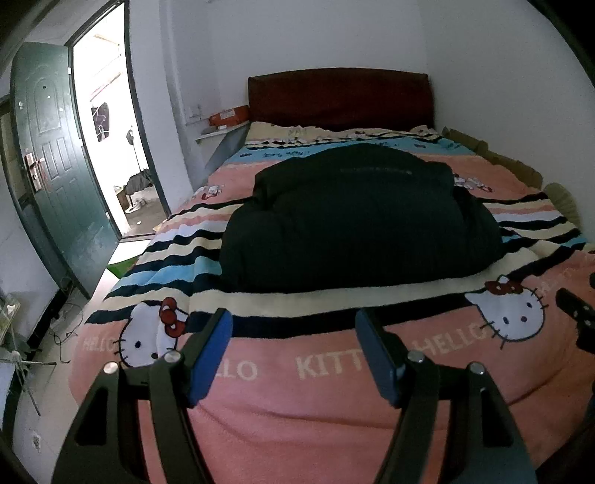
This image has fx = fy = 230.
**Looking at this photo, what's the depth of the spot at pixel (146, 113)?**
100.7 cm

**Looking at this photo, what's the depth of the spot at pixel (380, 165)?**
34.2 cm

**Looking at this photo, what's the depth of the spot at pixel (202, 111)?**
132.3 cm

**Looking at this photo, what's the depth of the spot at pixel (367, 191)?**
30.7 cm

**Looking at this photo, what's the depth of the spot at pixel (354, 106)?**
143.9 cm

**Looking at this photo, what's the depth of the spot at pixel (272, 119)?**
154.2 cm

